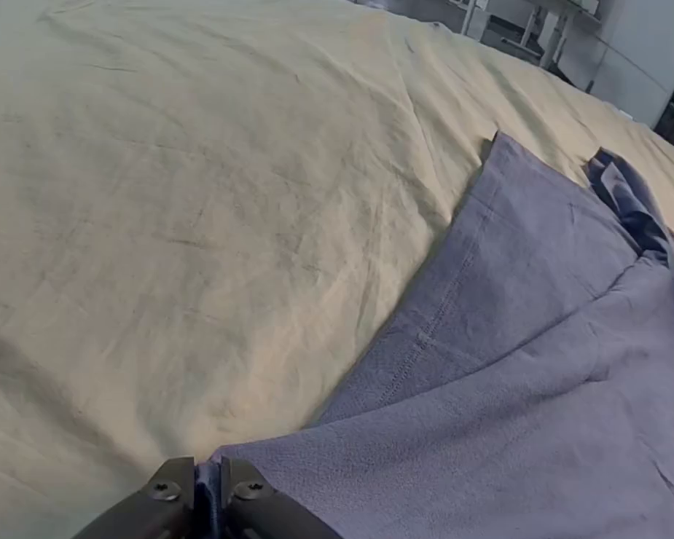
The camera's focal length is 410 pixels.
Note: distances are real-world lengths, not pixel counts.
Measured point to point, the point at (70, 451) and the point at (433, 411) are 14.4 cm apart.
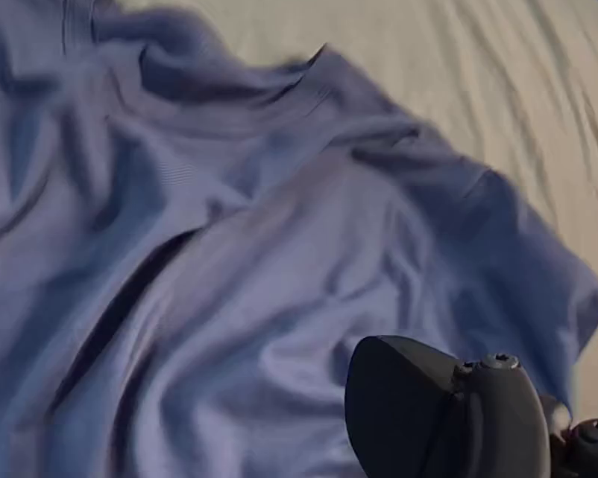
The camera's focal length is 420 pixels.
Measured point to point, the point at (449, 260) and the point at (233, 363) are 14.1 cm apart.
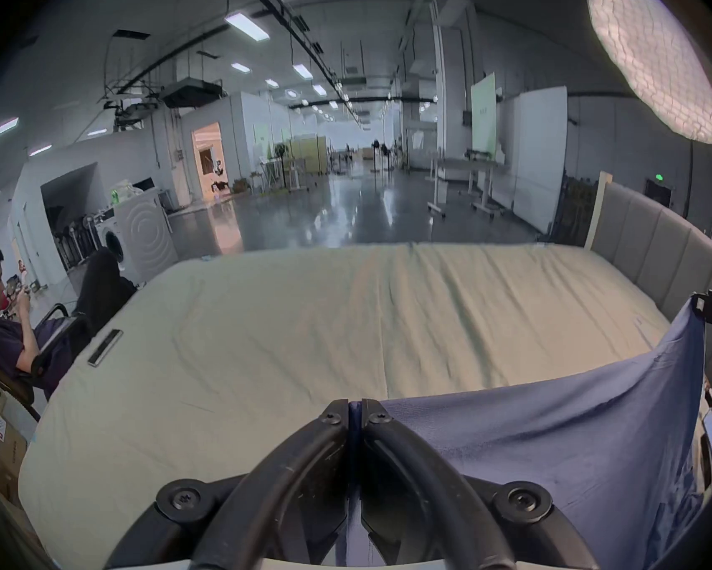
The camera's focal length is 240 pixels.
Measured point to point, the point at (556, 219) and the point at (295, 281) are 280.8 cm apart.
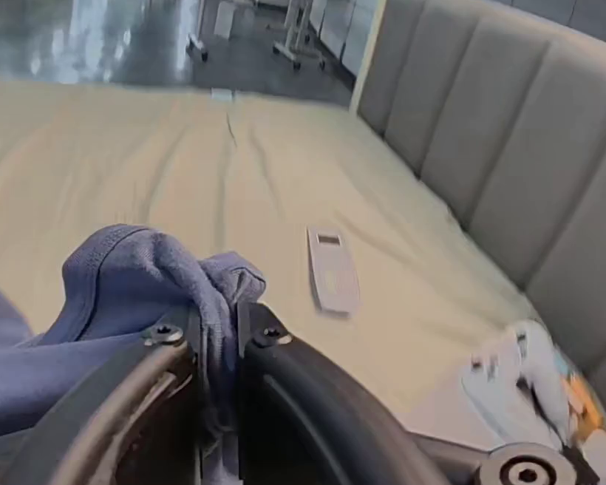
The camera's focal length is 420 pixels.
Measured point to point, the point at (268, 83) and the point at (588, 194) are 242.1 cm apart.
